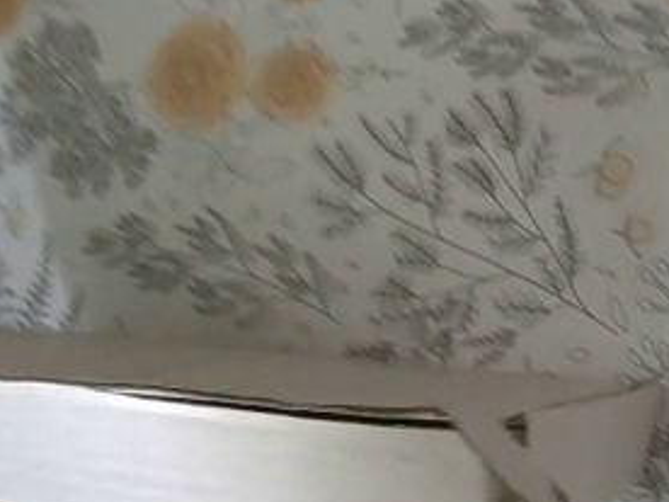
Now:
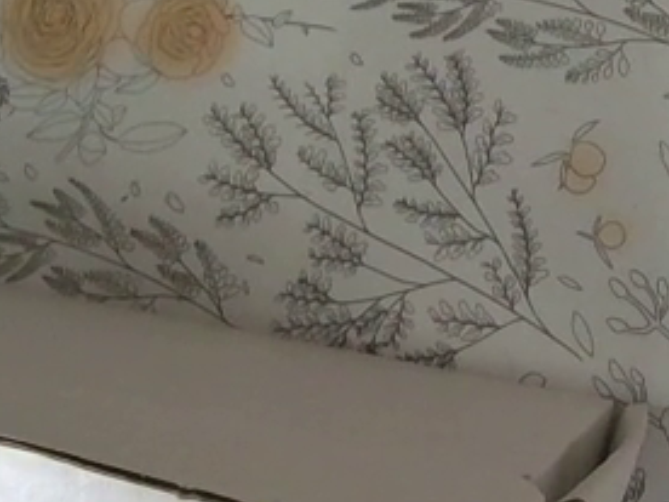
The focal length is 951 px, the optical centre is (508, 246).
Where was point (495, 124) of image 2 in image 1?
[541, 145]
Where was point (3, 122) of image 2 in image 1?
[153, 165]
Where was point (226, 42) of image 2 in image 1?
[324, 90]
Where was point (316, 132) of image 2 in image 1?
[397, 158]
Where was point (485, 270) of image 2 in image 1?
[537, 264]
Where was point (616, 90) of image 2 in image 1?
[639, 111]
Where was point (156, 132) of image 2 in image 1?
[271, 166]
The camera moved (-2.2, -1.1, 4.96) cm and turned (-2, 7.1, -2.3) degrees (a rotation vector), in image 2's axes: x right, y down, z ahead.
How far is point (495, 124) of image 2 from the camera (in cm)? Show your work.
In image 1: (541, 145)
Lens distortion: small
Corrected for the turn = (541, 145) rotated by (2, -7.1, 2.3) degrees = (428, 110)
Disparity in x = 428 - 495 = -67 px
Pixels from centre = 428 - 508 = -80 px
Depth = (focal length * move right - pixels from centre * move ahead) / disparity = (951 * (-2.2) - (-80) * 4.96) / (-67) = (-2092.2 - (-396.8)) / (-67) = -1695.4 / (-67) = 25.3 cm
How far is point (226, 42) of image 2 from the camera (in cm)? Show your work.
In image 1: (324, 90)
Lens distortion: small
Corrected for the turn = (324, 90) rotated by (2, -7.1, 2.3) degrees = (204, 40)
Disparity in x = 204 - 226 = -22 px
Pixels from centre = 204 - 508 = -304 px
Depth = (focal length * move right - pixels from centre * move ahead) / disparity = (951 * (-2.2) - (-304) * 4.96) / (-22) = (-2092.2 - (-1507.84)) / (-22) = -584.36 / (-22) = 26.6 cm
